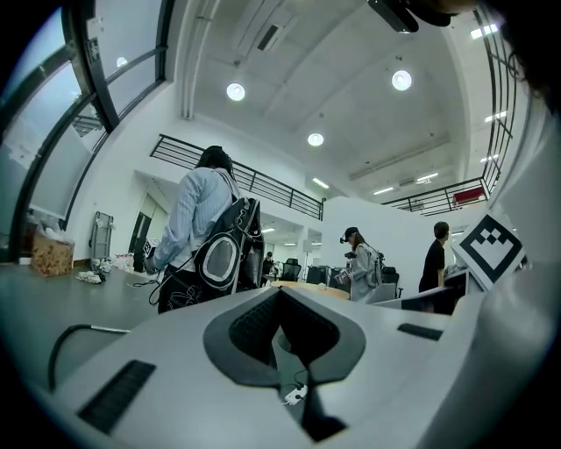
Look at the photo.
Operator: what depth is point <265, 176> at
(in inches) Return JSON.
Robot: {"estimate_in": 158.7}
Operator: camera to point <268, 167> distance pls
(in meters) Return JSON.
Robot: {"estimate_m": 4.247}
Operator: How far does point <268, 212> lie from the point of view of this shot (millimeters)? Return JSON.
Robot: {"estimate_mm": 3992}
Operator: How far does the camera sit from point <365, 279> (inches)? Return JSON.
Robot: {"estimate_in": 49.4}
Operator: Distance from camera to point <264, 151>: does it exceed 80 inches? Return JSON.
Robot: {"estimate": true}
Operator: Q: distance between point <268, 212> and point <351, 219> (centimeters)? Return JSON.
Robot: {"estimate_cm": 271.6}
